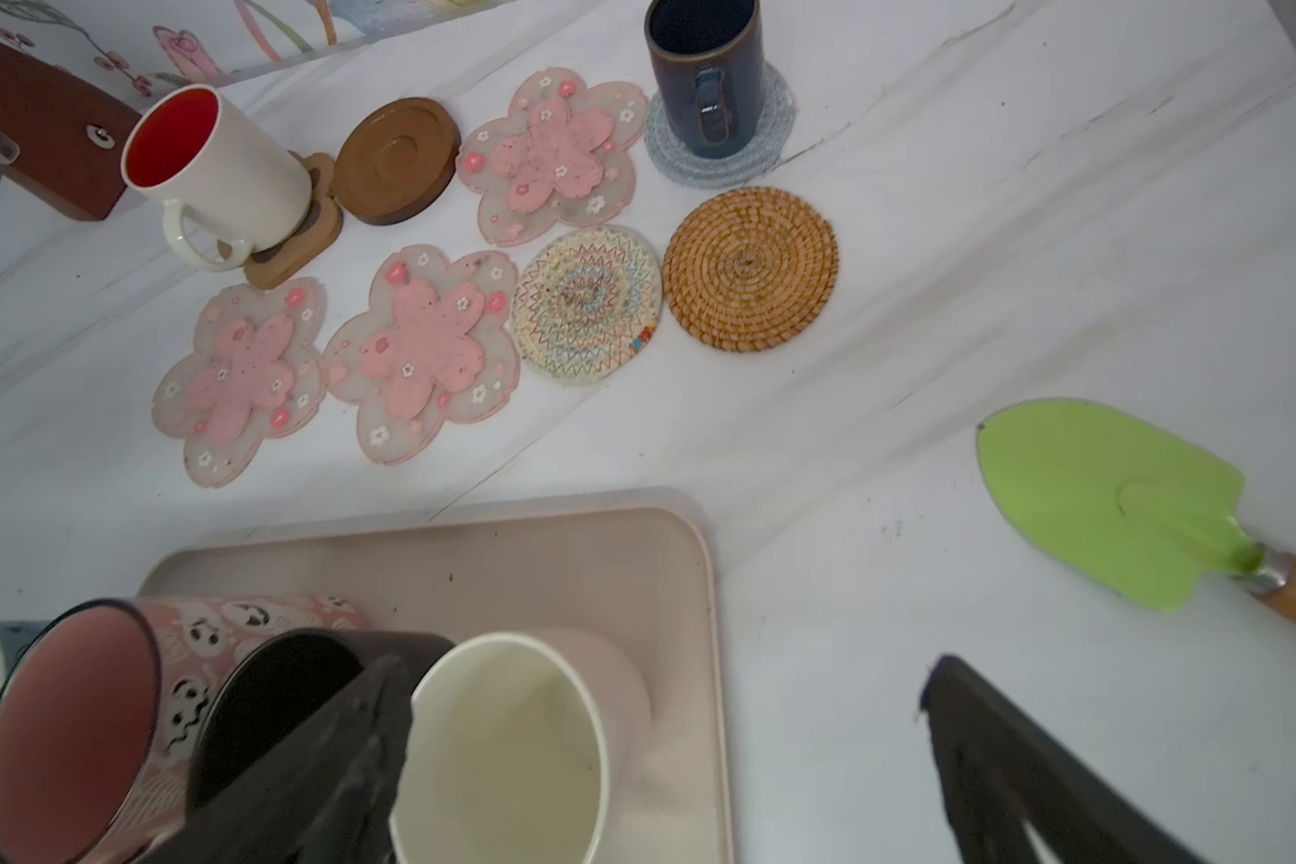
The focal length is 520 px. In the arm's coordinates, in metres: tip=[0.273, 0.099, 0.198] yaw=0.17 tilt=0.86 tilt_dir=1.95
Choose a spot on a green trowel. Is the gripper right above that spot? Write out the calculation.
Green trowel: at (1116, 506)
Spot straight below the gripper: (745, 630)
Offset right in the picture ≈ 0.172 m
Offset up in the picture ≈ 0.050 m
Picture right, in the arm's axes = (cos(yaw), sin(yaw)) = (cos(0.17), sin(0.17)) = (0.986, 0.169)
Picture up, in the arm's axes = (-sin(yaw), cos(yaw)) = (-0.169, 0.986)
Move = offset right × picture right + offset up × picture up = 0.172 × (0.986, 0.169) + 0.050 × (-0.169, 0.986) = (0.161, 0.078) m
Goal = tip + move = (0.273, 0.099) + (0.161, 0.078) = (0.434, 0.177) m
Length of the move = √(0.161² + 0.078²) = 0.179 m
Lined up (within 0.02 m)? 0.179 ≥ 0.02, so no
